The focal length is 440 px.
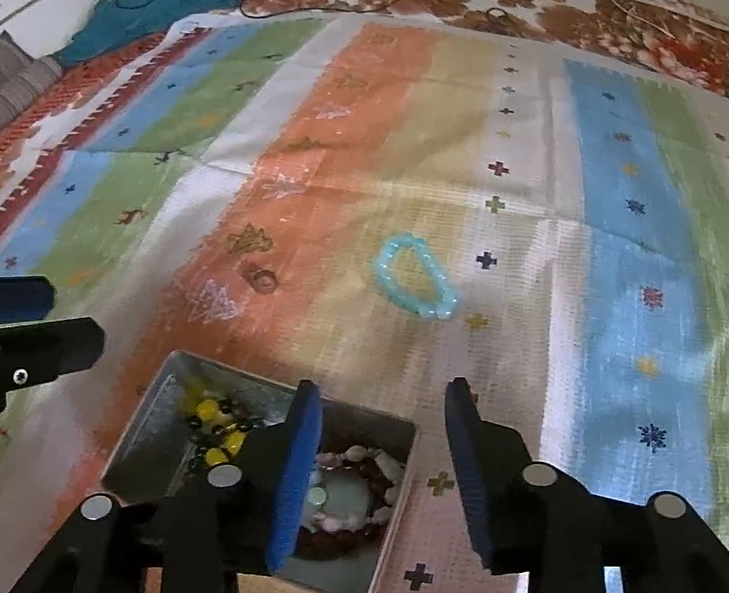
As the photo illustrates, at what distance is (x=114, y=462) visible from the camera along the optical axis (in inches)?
7.17

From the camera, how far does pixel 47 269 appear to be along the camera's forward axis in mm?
346

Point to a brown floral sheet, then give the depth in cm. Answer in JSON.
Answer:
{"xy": [641, 15], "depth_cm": 58.9}

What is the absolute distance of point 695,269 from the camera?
1.010 feet

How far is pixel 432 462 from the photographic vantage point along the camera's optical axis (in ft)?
0.795

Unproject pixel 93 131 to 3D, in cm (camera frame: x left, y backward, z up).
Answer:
(38.0, -49.3, 22.5)

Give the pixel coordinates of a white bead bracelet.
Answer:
(363,458)

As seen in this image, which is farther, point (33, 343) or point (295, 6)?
point (295, 6)

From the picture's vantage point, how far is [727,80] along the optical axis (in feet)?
1.685

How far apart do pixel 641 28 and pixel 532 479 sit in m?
0.878

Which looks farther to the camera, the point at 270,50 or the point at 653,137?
the point at 270,50

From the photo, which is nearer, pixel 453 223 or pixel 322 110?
pixel 453 223

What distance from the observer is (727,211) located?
0.353 meters

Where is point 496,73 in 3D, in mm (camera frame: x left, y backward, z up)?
(-170, -504, 294)

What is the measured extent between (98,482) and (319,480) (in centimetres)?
15.0

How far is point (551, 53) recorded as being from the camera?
0.553 meters

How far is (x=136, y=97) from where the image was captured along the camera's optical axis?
1.765 ft

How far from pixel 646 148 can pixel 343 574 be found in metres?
0.510

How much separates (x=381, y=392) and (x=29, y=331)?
0.209m
